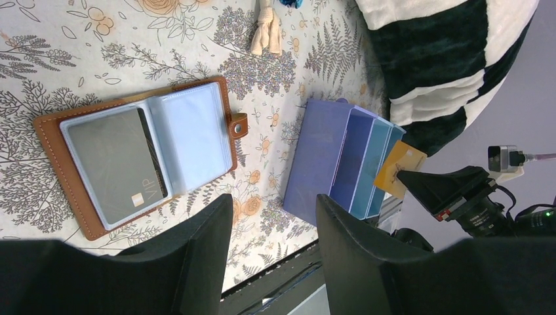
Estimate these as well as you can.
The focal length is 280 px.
Pick the item nearer the photo's left edge: the orange-gold card at <406, 159> or the dark grey card at <111, 139>?
(A) the dark grey card
(B) the orange-gold card
Answer: A
Which way would a fan aimed from the orange-gold card at <406, 159> at the dark grey card at <111, 139> push the air, right or left as seen by the camera?
(A) left
(B) right
Answer: A
